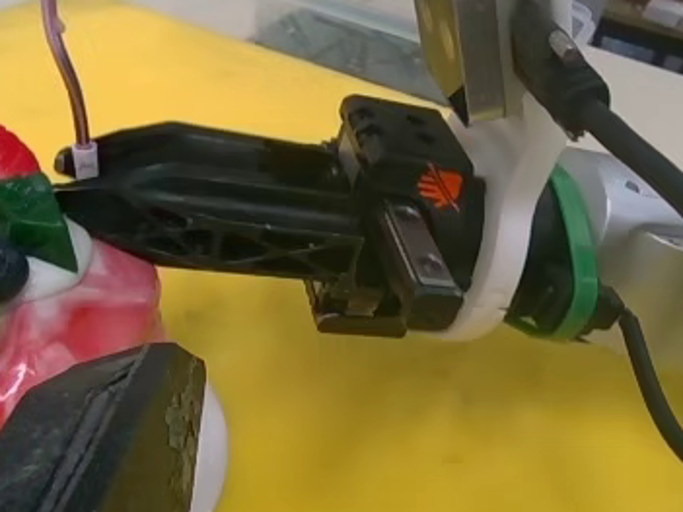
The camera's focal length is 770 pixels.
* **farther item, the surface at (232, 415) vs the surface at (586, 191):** The surface at (232, 415).
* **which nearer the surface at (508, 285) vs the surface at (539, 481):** The surface at (508, 285).
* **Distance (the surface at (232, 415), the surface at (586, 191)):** 129 mm.
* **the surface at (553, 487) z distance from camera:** 237 mm.
